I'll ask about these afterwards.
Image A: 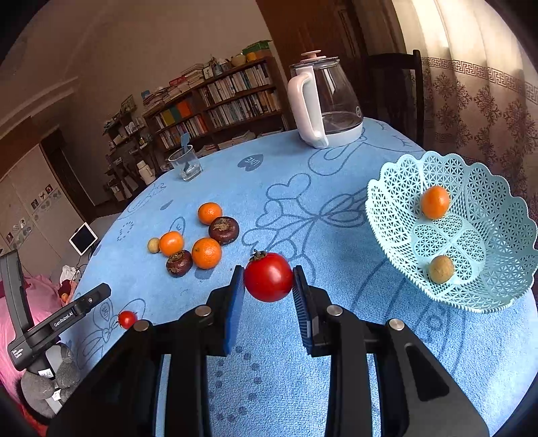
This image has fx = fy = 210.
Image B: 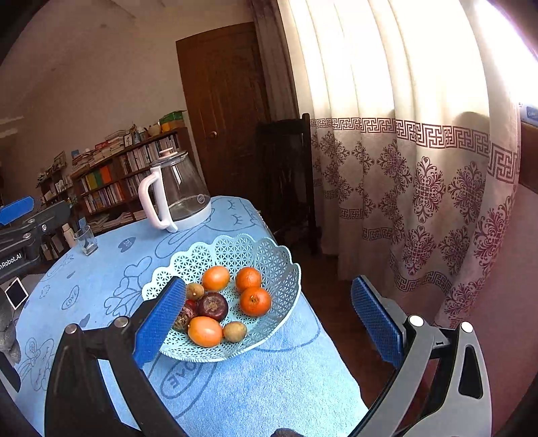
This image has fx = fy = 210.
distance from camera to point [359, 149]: 0.7 m
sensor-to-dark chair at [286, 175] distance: 1.3 m
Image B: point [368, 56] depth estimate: 0.4 m
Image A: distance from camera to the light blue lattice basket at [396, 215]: 0.2 m
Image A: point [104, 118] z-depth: 2.2 m
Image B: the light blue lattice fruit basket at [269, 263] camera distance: 0.3 m
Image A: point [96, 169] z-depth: 3.0 m
